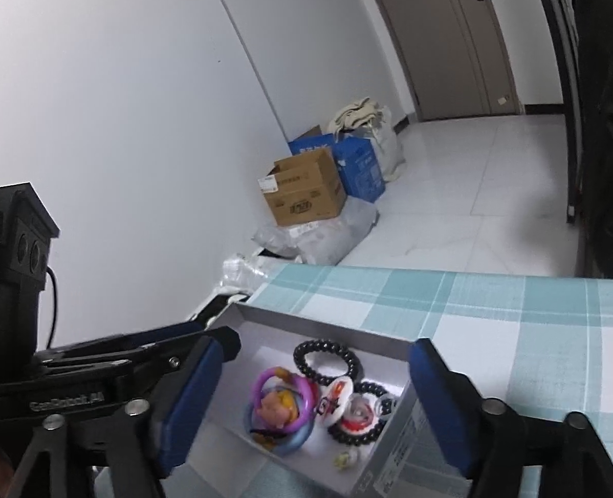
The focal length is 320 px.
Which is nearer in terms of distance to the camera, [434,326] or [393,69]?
[434,326]

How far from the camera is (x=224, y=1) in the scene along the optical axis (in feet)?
3.315

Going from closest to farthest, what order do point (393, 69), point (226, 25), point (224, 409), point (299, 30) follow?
point (224, 409), point (226, 25), point (299, 30), point (393, 69)

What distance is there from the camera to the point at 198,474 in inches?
7.79

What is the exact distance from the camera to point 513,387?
0.167 m

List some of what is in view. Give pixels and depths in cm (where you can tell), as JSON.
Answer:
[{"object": "black coil hair tie", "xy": [327, 361]}, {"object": "cardboard box", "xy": [306, 191], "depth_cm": 112.7}, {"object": "shallow grey box", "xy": [390, 460], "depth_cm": 13.8}, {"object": "teal plaid tablecloth", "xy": [539, 338], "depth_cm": 18.6}, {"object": "small figure charm", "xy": [279, 401], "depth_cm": 21.0}, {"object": "grey door", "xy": [435, 9], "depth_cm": 162.1}]

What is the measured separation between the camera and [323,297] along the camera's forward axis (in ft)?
1.106

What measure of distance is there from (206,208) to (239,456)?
3.225ft

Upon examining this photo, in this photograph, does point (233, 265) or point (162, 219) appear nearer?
point (162, 219)

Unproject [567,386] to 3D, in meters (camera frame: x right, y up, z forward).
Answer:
(0.175, -0.092, 0.142)

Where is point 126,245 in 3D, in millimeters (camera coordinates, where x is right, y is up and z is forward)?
(-565, 13, 877)

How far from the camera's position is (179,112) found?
3.162ft

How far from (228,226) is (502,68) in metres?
2.081

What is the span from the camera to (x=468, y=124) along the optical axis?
1.883 m

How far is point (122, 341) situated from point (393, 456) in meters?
0.180

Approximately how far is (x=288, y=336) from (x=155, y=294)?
0.857 metres

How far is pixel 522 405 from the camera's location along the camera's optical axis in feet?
0.501

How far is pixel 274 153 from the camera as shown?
4.289 feet
